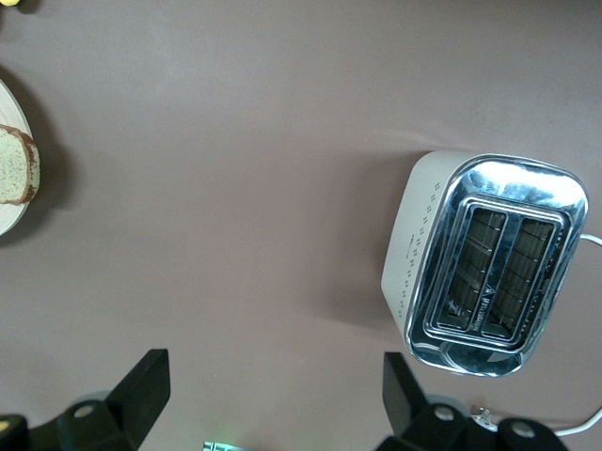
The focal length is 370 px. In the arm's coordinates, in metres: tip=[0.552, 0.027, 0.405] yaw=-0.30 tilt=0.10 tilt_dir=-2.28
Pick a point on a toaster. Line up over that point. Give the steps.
Toaster: pixel (487, 227)
Spot straight below the gripper: (304, 211)
Error right in the image ≈ 0.205 m
Error up in the image ≈ 0.009 m, ignoring height (the point only appears below the landing spot because of the viewpoint)
Image right, in the arm's axes = (cos(yaw), sin(yaw)) = (cos(-0.30), sin(-0.30)) = (0.955, -0.296)
Image up, in the arm's axes = (-sin(yaw), cos(yaw)) = (0.296, 0.955)
Move = error right × image right + error up × image up = 0.205 × (0.955, -0.296) + 0.009 × (0.296, 0.955) = (0.198, -0.052) m
Target = tip + move = (0.552, 0.027) + (0.198, -0.052) = (0.750, -0.025) m
Length of the move = √(0.198² + (-0.052)²) = 0.205 m
Already lined up (within 0.02 m)? 0.205 ≥ 0.02, so no
